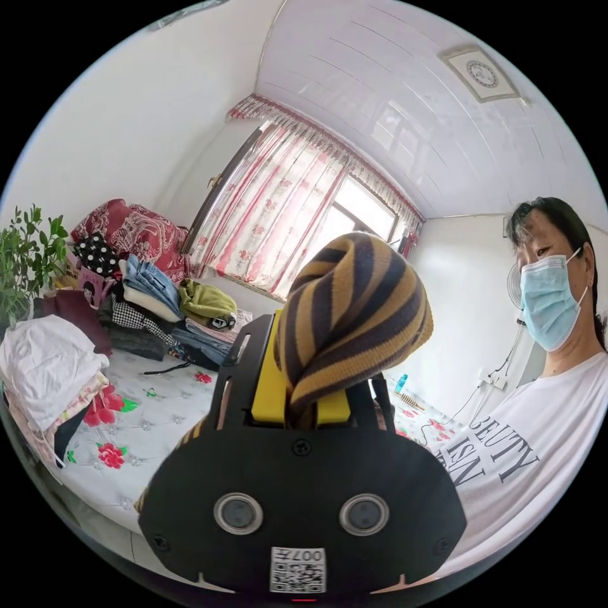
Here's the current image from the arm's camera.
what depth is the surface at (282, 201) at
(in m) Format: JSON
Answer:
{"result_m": 2.299}
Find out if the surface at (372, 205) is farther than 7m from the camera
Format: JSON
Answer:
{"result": false}
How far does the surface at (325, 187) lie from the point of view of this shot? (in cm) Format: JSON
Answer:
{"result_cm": 244.6}
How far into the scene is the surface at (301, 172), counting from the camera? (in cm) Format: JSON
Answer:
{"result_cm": 225.2}
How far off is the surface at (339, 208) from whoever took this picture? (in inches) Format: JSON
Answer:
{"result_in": 106.3}
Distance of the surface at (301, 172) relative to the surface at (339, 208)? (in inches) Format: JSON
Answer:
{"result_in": 33.6}
